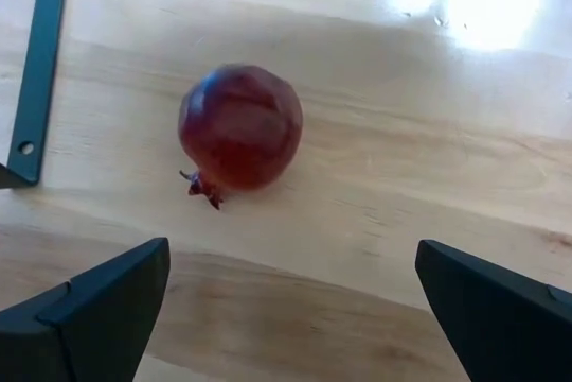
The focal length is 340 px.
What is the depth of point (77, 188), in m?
0.155
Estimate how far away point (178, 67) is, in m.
0.174
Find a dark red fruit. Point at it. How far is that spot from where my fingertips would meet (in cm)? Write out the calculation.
Where the fingertips would meet: pixel (293, 254), depth ~ 11.0 cm
Dark red fruit: pixel (242, 126), depth ~ 11.9 cm
Forward = object depth - fingertip depth = 11.9 - 11.0 = 0.9 cm
Right of the fingertips ~ -1.7 cm
Down from the fingertips ~ -4.2 cm
Straight-line distance = sqrt(forward**2 + right**2 + down**2) = sqrt(0.9**2 + (-1.7)**2 + (-4.2)**2) = 4.6 cm
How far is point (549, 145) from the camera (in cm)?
15.2
